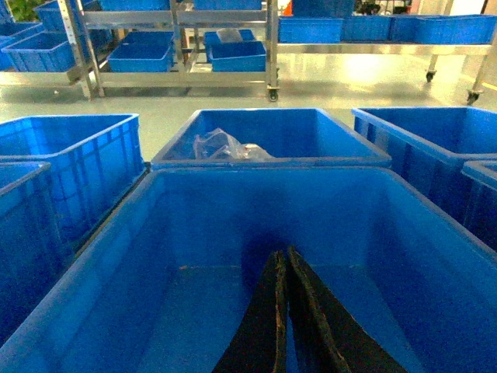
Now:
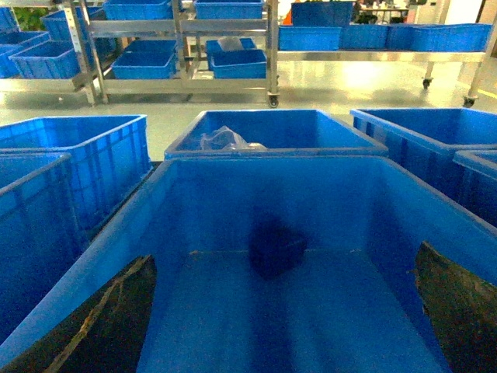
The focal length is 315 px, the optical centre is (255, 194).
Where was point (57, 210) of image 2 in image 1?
[36, 224]
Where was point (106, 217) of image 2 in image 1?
[92, 228]
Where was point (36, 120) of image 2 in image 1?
[23, 120]
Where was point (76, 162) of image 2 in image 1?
[58, 171]
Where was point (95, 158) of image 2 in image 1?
[81, 165]
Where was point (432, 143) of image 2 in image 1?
[438, 151]
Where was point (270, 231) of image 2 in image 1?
[264, 245]
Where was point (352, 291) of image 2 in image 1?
[351, 313]
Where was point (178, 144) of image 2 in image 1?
[168, 151]
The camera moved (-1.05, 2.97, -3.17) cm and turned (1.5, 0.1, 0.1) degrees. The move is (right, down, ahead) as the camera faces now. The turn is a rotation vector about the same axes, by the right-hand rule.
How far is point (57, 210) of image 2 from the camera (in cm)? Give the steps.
Same point in image 1: (36, 224)
Lens distortion: small
With the camera's turn undone = (36, 224) rotated by (-1.5, -0.1, -0.1) degrees = (35, 233)
Parallax in y = 233 - 210 = 23 px
Pixels from centre = 233 - 194 = 39 px
Depth = (focal length * move down - pixels from centre * move ahead) / parallax = (315 * 2.97 - 39 * (-3.17)) / 23 = (935.55 - (-123.63)) / 23 = 1059.18 / 23 = 46.1 cm
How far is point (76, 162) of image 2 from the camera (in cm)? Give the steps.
Same point in image 1: (58, 171)
Lens distortion: small
With the camera's turn undone = (58, 171) rotated by (-1.5, -0.1, -0.1) degrees = (58, 180)
Parallax in x = 58 - 76 = -18 px
Pixels from centre = 58 - 255 = -197 px
Depth = (focal length * move right - pixels from centre * move ahead) / parallax = (315 * (-1.05) - (-197) * (-3.17)) / (-18) = (-330.75 - 624.49) / (-18) = -955.24 / (-18) = 53.1 cm
